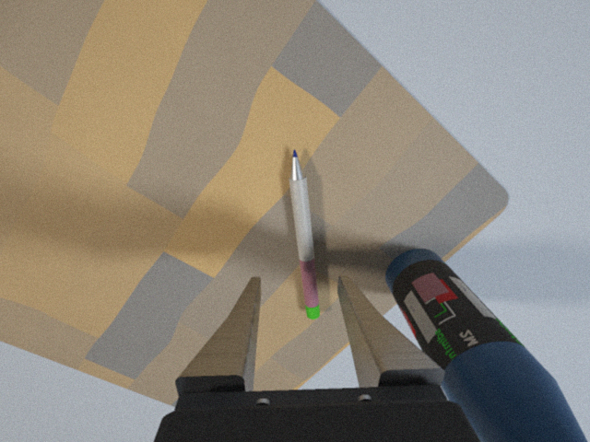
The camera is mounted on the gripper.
The camera's distance to the pen at [304, 237] is greater than its distance to the bottle at [478, 355] by 5.8 cm.
As the crow flies, the pen at [304, 237] to the bottle at [478, 355] is 10.7 cm.
The z-distance from the camera to pixel [26, 191] is 17.2 cm.
Pixel [186, 292] lies at roughly 20.9 cm from the camera.
A string stretched from pixel [225, 227] to pixel [568, 132] would measure 22.5 cm.
Of pixel [578, 331] and pixel [64, 117], the one sitting further away is pixel [578, 331].
The distance between the lens and pixel [568, 132] is 17.0 cm.
Pixel [225, 227] lies at roughly 18.7 cm from the camera.
